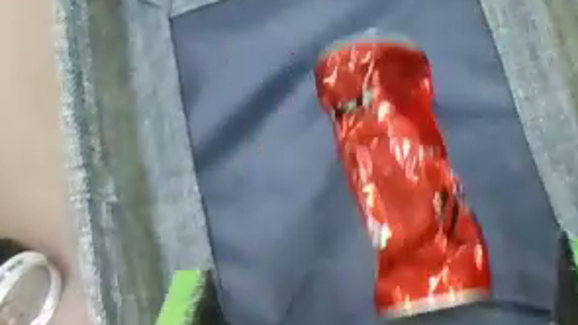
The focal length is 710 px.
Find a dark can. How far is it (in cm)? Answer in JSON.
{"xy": [6, 288], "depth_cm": 28.9}
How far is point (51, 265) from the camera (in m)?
0.33
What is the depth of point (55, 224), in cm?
34.6
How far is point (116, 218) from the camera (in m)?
0.28
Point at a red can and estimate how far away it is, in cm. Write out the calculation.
Position in the image: (377, 91)
Edges: (365, 38), (439, 308)
Size in the image = √((439 - 365)² + (308 - 38)²) = 280 px
Physical size ≈ 11.9 cm
Depth = focal length · physical size / size in the image = 710 · 11.9 / 280 = 30.2 cm
